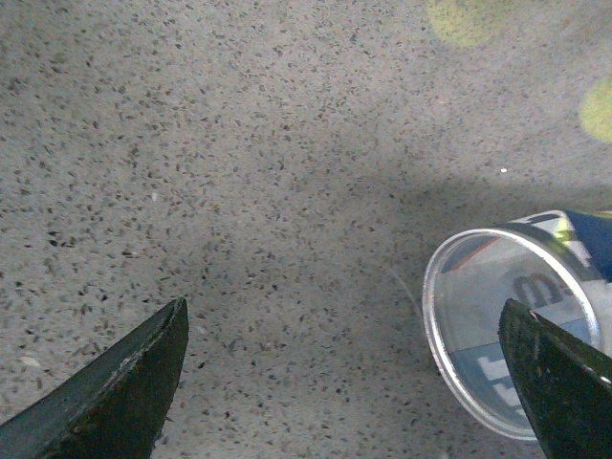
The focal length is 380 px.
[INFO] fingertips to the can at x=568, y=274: 3.1 inches.
